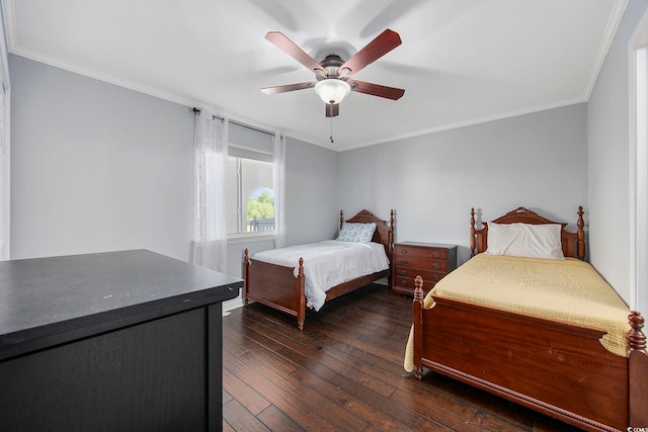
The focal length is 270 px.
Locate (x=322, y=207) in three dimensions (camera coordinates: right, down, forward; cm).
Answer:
(-3, -14, 475)

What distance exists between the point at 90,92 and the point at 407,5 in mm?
2620

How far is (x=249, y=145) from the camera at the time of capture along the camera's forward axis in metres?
3.62

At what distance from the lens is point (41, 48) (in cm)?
202

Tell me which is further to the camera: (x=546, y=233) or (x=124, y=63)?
(x=546, y=233)

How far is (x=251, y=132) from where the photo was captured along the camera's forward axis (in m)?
3.64

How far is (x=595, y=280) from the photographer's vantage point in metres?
2.08

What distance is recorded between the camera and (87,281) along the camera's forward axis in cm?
70

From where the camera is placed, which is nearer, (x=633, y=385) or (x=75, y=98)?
(x=633, y=385)

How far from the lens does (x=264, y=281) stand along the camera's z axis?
3152mm

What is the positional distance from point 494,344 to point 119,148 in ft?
10.9

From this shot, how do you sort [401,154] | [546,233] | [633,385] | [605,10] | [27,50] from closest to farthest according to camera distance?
1. [633,385]
2. [605,10]
3. [27,50]
4. [546,233]
5. [401,154]

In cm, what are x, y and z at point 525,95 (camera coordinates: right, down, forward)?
(210, -125, 285)

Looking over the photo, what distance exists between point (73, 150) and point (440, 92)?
11.0 feet

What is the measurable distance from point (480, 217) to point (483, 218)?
1.4 inches

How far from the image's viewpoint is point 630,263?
156 cm

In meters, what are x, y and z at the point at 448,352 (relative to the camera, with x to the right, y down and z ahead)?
(0.82, 0.90, 1.81)

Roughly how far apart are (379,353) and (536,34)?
260 centimetres

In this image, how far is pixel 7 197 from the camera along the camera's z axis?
76.3 inches

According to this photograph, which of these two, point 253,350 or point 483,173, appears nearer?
point 253,350

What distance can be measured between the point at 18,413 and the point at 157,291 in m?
0.26

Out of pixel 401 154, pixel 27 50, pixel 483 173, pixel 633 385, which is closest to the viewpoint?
pixel 633 385

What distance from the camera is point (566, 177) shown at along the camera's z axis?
9.95 feet
